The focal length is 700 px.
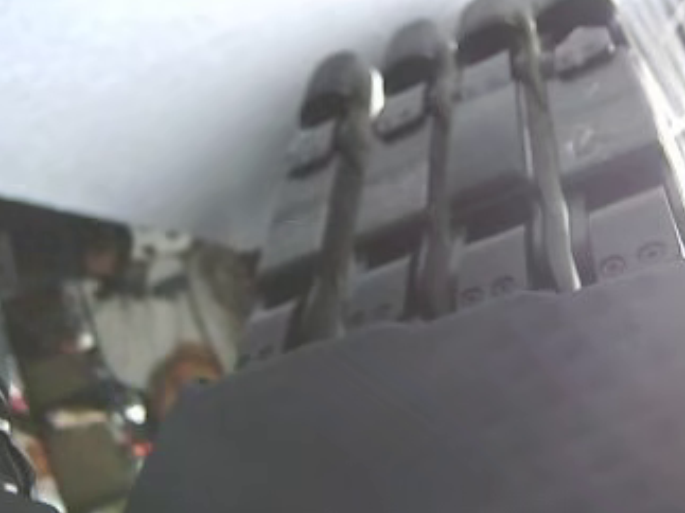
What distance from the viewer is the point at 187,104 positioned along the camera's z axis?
445mm

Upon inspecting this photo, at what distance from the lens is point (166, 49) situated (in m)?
0.373

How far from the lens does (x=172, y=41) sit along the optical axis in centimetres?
36.5

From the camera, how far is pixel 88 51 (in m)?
0.344

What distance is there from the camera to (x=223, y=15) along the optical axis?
363 millimetres

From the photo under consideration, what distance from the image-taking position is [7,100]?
1.174 feet

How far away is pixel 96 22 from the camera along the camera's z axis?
0.323 m

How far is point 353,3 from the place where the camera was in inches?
15.88
